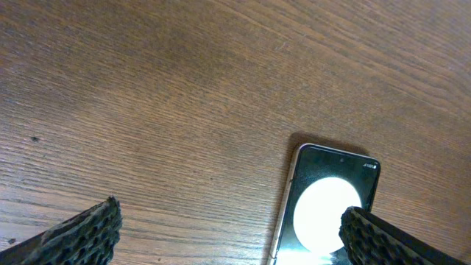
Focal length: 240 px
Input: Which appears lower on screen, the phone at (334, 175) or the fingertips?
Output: The fingertips.
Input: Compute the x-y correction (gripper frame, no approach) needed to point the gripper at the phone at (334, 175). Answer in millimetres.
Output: Right 74 millimetres, down 34 millimetres.
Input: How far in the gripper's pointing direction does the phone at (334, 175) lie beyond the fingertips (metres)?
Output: 0.075 metres.
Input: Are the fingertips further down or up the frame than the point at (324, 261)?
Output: Up.
